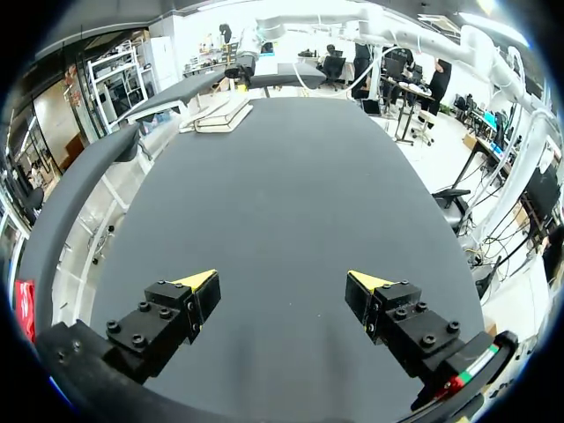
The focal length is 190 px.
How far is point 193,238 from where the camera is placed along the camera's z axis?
0.28 meters

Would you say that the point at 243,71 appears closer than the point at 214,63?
Yes

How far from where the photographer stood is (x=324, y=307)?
0.678 feet

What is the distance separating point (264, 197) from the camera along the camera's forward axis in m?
0.33

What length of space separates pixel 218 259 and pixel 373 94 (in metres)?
2.33

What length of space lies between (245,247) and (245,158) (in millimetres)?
232

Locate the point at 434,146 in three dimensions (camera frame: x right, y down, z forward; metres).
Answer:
(2.229, -0.925, 1.937)

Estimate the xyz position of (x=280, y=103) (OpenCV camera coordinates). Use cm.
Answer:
(-0.5, -43.8, 68.2)

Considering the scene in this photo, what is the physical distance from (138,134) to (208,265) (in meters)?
1.09

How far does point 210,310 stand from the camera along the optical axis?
0.318 ft

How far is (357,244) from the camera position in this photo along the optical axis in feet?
0.86

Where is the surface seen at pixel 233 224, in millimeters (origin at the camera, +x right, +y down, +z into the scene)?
(-79, 23, 295)

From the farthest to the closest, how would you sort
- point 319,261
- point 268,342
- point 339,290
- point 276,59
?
1. point 276,59
2. point 319,261
3. point 339,290
4. point 268,342

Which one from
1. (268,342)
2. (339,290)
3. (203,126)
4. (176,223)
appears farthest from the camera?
(203,126)

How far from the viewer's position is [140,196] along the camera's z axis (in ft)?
1.16

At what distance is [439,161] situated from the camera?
1.70 metres

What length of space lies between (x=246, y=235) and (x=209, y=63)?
523.7 cm

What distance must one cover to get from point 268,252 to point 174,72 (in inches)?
203.05

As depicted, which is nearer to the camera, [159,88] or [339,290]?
[339,290]

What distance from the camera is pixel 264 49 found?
3148 mm

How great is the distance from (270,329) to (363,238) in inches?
7.40

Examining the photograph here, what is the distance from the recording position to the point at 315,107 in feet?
2.09

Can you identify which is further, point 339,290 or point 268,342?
point 339,290
